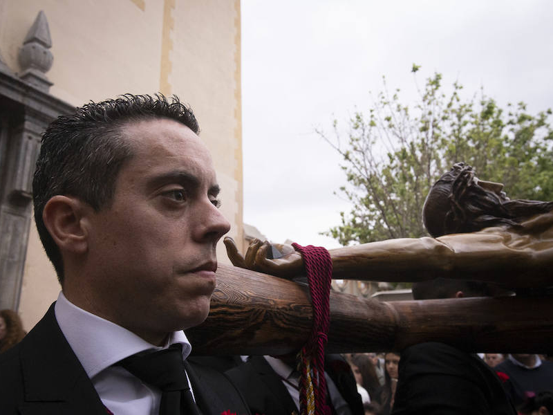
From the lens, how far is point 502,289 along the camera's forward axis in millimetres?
1890

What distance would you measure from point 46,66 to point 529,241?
6327mm

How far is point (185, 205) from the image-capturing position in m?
1.13

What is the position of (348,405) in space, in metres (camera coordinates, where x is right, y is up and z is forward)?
(0.37, -1.03, 2.25)

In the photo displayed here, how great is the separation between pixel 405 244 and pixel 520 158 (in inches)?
568

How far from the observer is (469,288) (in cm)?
216

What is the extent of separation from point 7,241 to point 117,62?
3782 mm

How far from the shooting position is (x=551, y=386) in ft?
13.7

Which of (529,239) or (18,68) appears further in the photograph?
(18,68)

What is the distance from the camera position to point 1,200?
5.44 m

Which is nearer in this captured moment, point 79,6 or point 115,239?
point 115,239

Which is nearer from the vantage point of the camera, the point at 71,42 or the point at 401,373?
the point at 401,373

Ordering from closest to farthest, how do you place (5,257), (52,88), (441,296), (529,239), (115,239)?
(115,239), (529,239), (441,296), (5,257), (52,88)

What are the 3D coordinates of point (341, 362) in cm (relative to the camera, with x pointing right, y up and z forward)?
(34, -82, 230)

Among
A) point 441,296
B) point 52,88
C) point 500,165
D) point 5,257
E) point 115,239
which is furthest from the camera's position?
point 500,165

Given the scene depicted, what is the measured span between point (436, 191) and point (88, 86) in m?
6.49

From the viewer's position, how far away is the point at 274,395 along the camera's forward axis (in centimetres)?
212

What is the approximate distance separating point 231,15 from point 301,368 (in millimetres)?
11471

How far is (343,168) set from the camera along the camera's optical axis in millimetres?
10641

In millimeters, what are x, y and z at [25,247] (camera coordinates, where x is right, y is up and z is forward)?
(-3211, -519, 5479)

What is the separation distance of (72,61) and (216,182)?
6.58 m

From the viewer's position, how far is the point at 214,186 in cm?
126

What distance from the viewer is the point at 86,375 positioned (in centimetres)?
102
